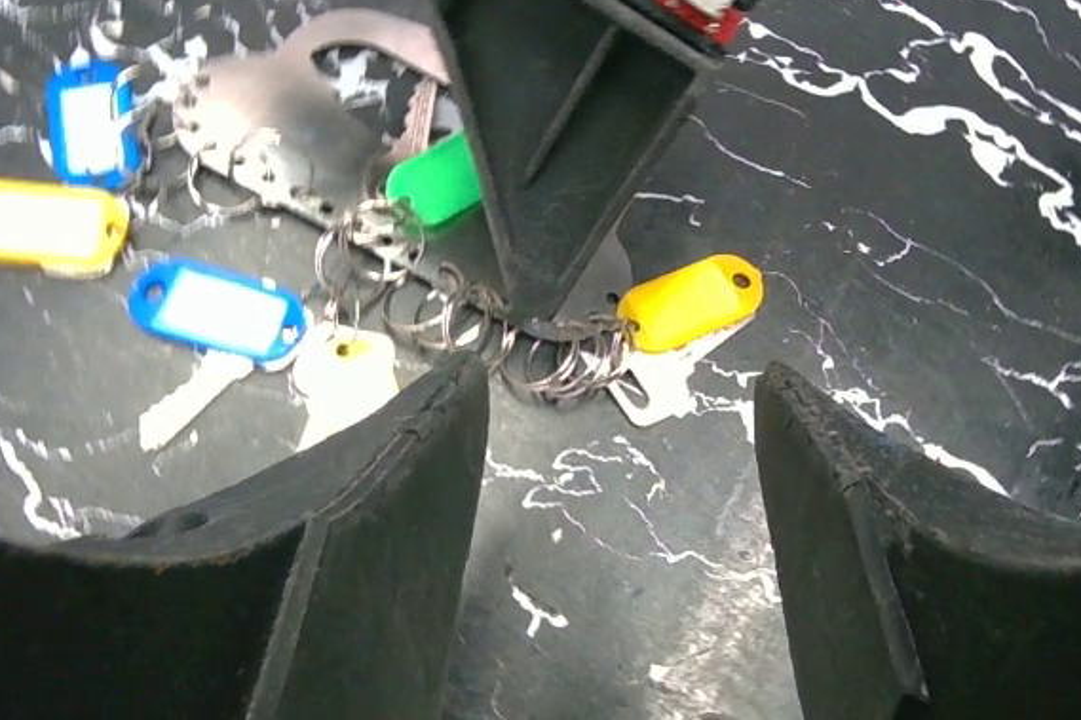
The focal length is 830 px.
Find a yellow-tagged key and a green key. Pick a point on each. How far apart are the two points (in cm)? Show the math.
Yellow-tagged key: pixel (703, 297), depth ≈ 24.9 cm
Green key: pixel (430, 179), depth ≈ 24.6 cm
Gap across the image ≈ 8.9 cm
Depth gap = 24.9 - 24.6 = 0.3 cm
Straight-line distance = √(gap across the image² + depth gap²) = √(8.9² + 0.3²) = 8.9 cm
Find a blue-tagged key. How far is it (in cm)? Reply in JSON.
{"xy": [94, 145], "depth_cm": 23.7}
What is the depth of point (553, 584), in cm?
21.3
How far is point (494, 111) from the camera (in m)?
0.192
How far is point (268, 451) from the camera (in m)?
0.215
